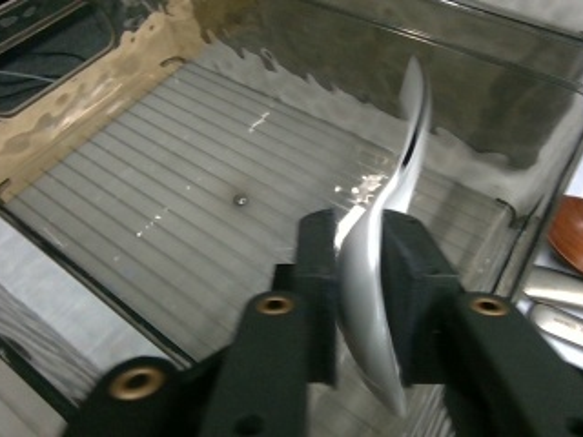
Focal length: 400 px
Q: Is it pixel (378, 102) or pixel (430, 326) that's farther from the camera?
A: pixel (378, 102)
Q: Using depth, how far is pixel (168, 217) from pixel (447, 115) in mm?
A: 152
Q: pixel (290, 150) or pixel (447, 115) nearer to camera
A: pixel (447, 115)
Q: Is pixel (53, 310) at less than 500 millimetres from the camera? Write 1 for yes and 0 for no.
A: 1
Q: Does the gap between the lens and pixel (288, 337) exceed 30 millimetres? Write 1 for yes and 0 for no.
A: 1
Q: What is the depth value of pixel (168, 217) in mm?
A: 217
